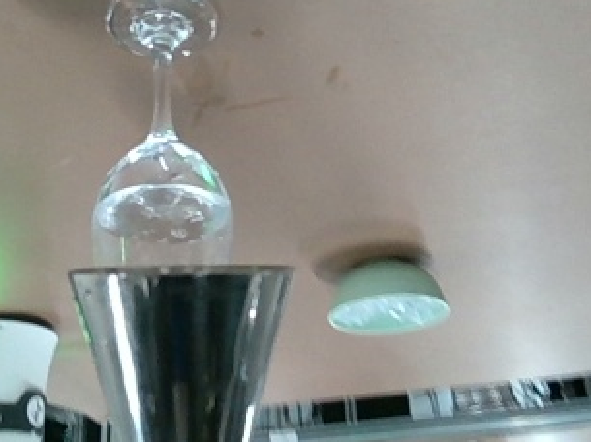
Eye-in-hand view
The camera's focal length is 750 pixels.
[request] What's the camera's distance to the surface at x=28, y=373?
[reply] Approximately 0.935m
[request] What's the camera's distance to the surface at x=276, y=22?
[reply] Approximately 0.481m
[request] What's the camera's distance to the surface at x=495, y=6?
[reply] Approximately 0.487m
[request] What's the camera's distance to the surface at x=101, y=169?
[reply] Approximately 0.631m
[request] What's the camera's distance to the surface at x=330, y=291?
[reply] Approximately 0.946m
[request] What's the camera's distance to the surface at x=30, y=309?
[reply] Approximately 0.932m
